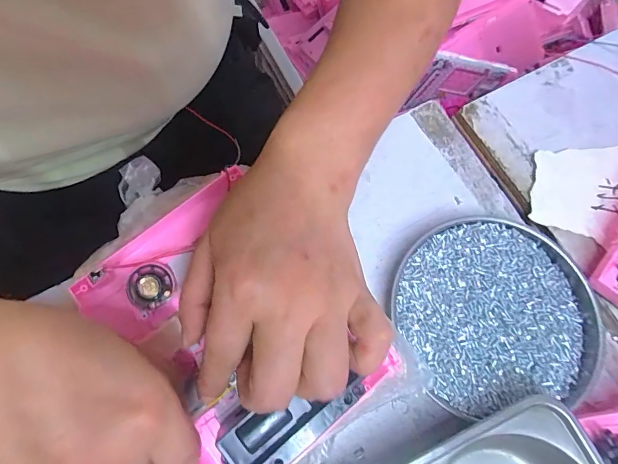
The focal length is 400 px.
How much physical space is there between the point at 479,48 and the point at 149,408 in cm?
76.0

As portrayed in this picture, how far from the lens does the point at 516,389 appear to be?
268 mm

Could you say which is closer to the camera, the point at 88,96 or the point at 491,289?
the point at 88,96

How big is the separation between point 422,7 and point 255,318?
22.4 centimetres

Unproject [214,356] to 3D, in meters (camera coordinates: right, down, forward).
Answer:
(-0.047, 0.062, 0.196)

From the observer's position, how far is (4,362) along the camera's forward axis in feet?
0.460

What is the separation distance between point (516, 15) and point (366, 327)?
2.244ft

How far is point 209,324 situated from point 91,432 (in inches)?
2.63

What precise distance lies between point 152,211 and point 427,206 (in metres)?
0.206

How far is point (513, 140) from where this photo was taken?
0.335 metres

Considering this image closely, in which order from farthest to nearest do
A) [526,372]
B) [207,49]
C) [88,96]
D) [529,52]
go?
[529,52] → [526,372] → [207,49] → [88,96]

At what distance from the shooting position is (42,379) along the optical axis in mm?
142

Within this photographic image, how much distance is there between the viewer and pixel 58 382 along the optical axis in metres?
0.143

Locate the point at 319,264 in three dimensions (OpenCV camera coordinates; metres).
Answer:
(0.004, 0.016, 0.193)

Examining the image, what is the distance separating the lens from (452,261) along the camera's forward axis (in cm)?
29.5

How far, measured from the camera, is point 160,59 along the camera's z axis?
21.8 centimetres

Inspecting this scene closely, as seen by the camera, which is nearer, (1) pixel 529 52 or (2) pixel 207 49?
(2) pixel 207 49

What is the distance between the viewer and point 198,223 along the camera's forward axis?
0.863 ft

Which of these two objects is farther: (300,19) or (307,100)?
(300,19)

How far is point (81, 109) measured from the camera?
214 mm

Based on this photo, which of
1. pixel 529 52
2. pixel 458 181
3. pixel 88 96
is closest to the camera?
pixel 88 96

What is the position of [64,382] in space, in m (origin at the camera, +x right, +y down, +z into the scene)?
(-0.092, 0.057, 0.143)

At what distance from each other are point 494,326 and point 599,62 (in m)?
0.259
